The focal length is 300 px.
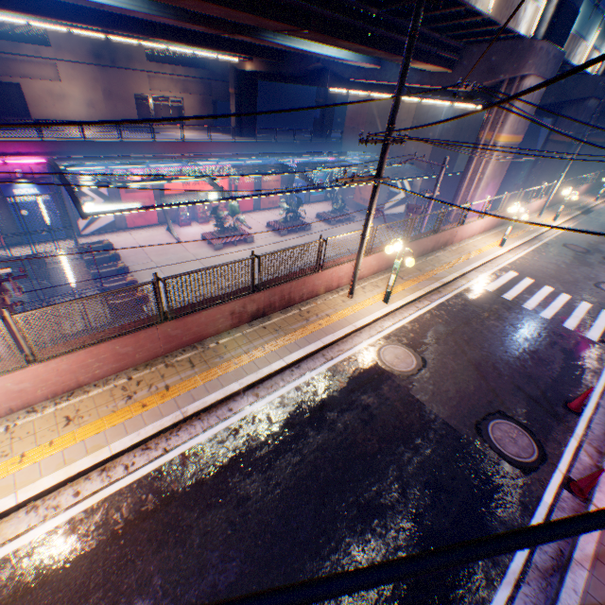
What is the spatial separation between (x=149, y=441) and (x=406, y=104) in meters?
36.2

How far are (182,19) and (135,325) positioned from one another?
14570 mm

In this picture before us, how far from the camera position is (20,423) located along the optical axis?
5.98 meters

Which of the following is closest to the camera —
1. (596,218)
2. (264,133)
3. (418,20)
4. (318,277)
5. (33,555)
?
(33,555)

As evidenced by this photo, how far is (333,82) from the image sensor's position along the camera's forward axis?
26.2 metres

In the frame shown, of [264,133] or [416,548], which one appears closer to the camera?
[416,548]

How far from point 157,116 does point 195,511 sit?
52.2 metres

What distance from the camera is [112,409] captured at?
253 inches

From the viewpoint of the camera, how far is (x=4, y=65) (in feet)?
103

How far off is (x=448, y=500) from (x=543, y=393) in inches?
191

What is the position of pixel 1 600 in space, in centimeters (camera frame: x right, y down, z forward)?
(-415, 411, 417)

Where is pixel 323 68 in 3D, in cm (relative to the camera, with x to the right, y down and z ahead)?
(186, -2050, 2650)

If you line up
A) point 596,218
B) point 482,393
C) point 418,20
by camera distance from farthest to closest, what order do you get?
point 596,218
point 482,393
point 418,20

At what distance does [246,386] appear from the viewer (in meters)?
7.35

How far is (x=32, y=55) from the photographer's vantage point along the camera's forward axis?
32.0m

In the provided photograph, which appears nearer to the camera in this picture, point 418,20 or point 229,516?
point 229,516

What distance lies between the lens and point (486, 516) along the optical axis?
571 centimetres

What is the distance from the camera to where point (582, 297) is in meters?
13.5

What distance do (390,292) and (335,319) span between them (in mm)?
2389

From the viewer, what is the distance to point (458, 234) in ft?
53.3

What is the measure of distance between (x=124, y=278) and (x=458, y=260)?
62.8ft

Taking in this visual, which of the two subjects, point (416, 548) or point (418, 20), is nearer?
point (416, 548)

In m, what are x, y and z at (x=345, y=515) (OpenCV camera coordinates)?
(0.78, 3.85, 5.47)
